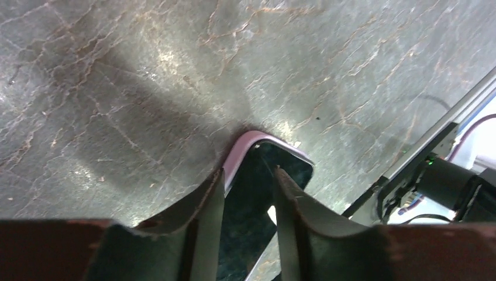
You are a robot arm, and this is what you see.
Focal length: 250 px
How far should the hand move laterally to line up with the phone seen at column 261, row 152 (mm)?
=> 8 right
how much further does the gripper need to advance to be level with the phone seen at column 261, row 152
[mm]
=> 17
